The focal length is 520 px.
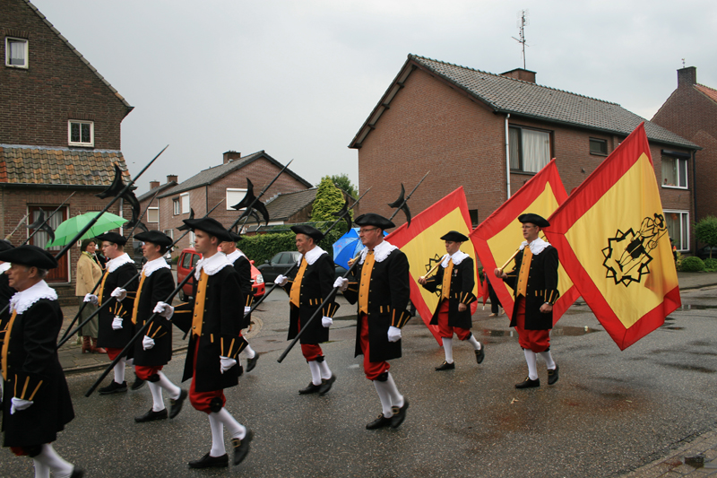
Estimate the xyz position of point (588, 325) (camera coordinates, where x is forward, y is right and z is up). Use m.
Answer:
(9.83, 4.33, -1.64)

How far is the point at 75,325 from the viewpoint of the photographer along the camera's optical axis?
9.85m

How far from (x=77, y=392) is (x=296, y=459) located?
3490mm

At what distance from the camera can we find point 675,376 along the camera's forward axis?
239 inches

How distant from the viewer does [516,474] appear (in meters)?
3.69

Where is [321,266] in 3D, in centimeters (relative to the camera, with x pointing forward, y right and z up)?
(571, -41, -30)

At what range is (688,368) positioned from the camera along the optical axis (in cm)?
642

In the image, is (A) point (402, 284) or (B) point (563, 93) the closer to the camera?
(A) point (402, 284)

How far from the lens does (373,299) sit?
4.84 m

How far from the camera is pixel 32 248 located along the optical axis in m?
3.50

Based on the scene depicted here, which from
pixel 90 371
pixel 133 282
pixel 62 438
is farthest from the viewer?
pixel 90 371

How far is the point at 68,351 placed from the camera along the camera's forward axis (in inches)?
332

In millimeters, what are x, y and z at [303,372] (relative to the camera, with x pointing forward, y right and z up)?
(6738, -712, -1726)

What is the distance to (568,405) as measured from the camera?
5.14 m

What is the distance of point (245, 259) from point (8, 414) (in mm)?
3957

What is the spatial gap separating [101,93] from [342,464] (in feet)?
49.5

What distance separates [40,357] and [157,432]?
5.77 ft

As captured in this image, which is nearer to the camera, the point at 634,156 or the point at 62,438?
the point at 62,438

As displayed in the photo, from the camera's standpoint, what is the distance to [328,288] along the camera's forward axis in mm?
5594

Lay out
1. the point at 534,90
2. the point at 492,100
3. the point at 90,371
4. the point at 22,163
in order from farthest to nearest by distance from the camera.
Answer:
the point at 534,90, the point at 492,100, the point at 22,163, the point at 90,371

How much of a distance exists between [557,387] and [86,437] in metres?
4.74

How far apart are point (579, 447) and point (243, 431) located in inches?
104

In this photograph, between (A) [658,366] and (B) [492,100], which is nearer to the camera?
(A) [658,366]
